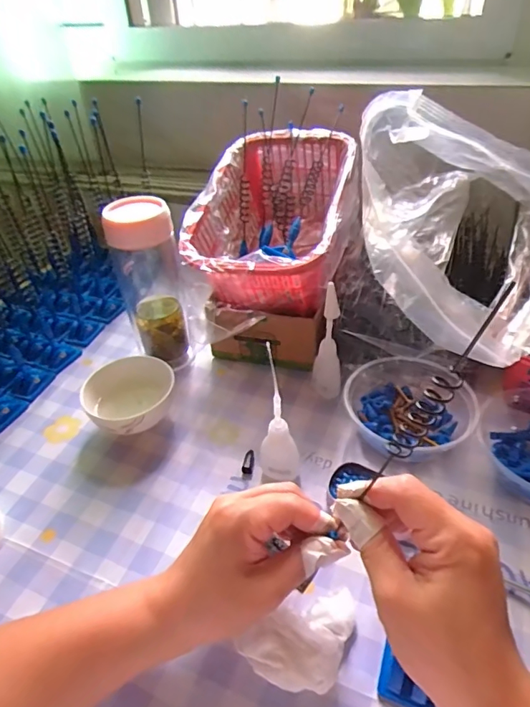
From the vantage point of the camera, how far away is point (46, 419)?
19.05 inches

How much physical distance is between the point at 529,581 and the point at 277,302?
1.021ft

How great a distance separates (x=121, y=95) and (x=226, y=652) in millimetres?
590

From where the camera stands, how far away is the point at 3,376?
51.2 cm

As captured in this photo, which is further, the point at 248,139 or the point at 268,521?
the point at 248,139

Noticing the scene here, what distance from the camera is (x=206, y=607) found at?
268 millimetres

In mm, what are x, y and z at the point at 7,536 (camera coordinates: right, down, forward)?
(-211, 150, 383)

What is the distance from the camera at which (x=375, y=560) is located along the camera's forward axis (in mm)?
248

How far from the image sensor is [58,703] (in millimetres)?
257

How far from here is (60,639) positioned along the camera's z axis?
0.878 ft

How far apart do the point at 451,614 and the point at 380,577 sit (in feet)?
0.121

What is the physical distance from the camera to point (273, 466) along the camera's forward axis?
401 millimetres

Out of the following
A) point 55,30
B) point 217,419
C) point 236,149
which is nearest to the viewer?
point 217,419

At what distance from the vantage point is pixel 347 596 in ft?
1.082

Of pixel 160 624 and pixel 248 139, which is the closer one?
pixel 160 624

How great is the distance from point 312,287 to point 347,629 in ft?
0.952

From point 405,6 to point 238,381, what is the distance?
63.9 cm

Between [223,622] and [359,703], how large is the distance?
0.344 feet

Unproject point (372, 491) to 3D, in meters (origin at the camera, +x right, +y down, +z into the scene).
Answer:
(0.059, 0.076, 0.257)

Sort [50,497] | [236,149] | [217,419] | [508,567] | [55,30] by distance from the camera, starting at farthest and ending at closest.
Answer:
[55,30], [236,149], [217,419], [50,497], [508,567]

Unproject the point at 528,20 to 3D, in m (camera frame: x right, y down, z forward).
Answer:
(0.337, -0.426, 0.600)

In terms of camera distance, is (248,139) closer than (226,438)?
No

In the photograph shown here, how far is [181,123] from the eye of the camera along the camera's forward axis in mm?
664
